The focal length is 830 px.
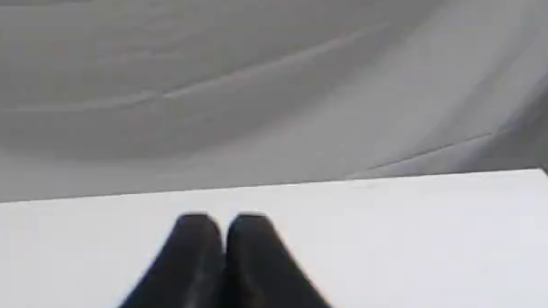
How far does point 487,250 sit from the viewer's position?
0.589 metres

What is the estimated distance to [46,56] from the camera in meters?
1.100

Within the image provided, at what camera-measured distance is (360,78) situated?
1.216 metres

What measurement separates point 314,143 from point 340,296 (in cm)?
70.5

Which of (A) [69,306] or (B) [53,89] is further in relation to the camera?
(B) [53,89]

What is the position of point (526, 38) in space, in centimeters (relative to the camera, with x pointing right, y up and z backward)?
(36.6, 16.9, -122.5)

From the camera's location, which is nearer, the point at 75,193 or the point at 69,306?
the point at 69,306

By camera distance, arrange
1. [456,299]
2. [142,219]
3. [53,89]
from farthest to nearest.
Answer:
[53,89]
[142,219]
[456,299]

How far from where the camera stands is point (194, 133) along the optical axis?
1.200 metres

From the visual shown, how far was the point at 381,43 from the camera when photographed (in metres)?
1.192

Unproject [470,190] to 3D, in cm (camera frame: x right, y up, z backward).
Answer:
(15.3, -2.8, -67.0)

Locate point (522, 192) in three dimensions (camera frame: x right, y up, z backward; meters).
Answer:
(0.192, -0.029, -0.665)

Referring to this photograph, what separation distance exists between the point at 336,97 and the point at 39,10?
0.442m

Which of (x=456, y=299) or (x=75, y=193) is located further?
(x=75, y=193)

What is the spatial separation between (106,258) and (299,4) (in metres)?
0.605

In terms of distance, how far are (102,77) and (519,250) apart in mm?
694

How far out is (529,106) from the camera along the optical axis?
124.8cm

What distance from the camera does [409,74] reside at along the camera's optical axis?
122.5 centimetres

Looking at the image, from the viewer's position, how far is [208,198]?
682 millimetres

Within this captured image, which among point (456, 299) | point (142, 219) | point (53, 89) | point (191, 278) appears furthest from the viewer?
point (53, 89)

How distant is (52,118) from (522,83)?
679mm

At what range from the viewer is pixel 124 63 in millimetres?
1120

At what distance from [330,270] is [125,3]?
24.30 inches
